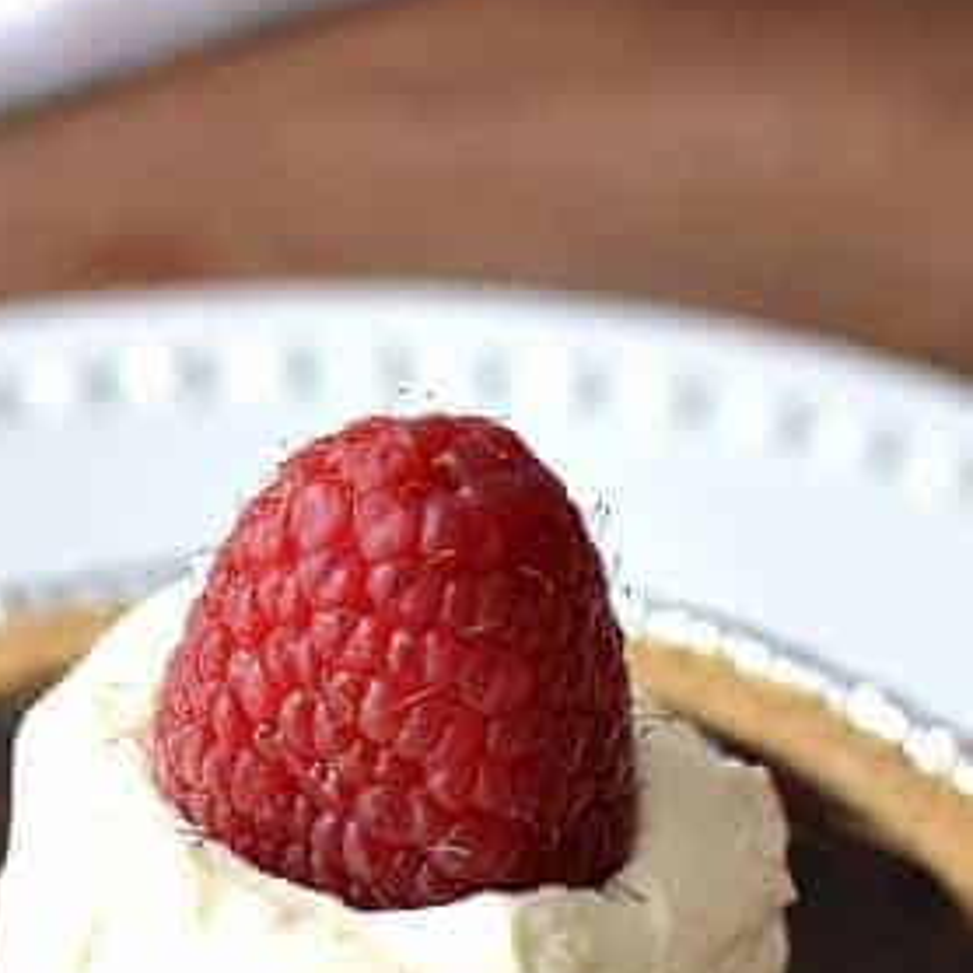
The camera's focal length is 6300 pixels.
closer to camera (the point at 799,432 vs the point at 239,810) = the point at 239,810
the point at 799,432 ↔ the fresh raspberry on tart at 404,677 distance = 8.9 cm
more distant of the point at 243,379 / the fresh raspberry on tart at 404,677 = the point at 243,379
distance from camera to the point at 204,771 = 30.5 cm
